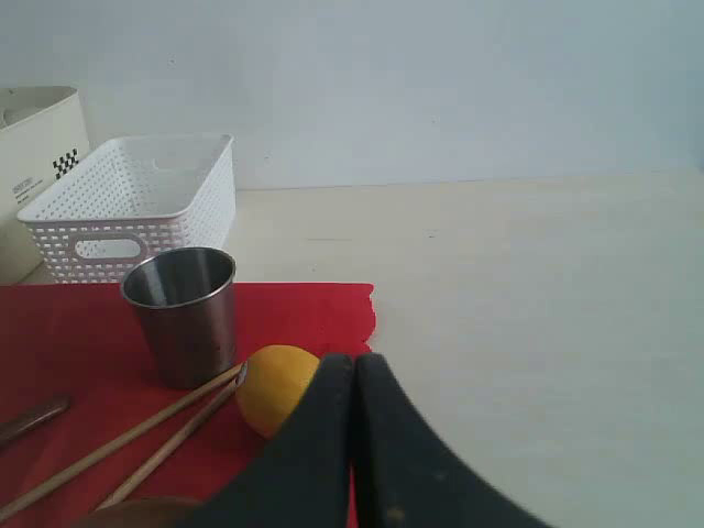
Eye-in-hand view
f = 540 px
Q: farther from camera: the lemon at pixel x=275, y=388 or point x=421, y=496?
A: The lemon at pixel x=275, y=388 is the more distant one.
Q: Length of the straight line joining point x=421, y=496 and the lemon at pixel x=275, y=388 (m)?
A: Roughly 0.262 m.
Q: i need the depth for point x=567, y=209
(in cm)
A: Estimated at 61.3 cm.
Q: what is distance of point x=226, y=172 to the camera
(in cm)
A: 57.8 cm.
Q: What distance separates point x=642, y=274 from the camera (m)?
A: Depth: 0.496 m.
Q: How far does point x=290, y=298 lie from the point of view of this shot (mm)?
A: About 458 mm.
